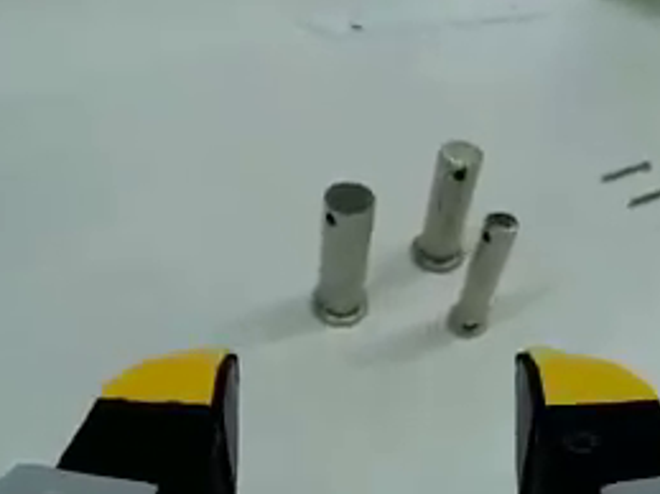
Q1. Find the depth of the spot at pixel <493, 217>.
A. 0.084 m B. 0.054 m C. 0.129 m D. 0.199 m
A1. D. 0.199 m

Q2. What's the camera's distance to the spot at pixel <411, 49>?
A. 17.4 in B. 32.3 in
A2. A. 17.4 in

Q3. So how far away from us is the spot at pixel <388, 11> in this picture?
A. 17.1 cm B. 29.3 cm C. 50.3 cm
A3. C. 50.3 cm

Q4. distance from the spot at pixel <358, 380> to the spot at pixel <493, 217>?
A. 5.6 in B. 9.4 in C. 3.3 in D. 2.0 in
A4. C. 3.3 in

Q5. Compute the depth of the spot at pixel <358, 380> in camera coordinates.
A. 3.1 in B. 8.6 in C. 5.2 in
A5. B. 8.6 in

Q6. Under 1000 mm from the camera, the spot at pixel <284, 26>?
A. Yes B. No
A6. A. Yes

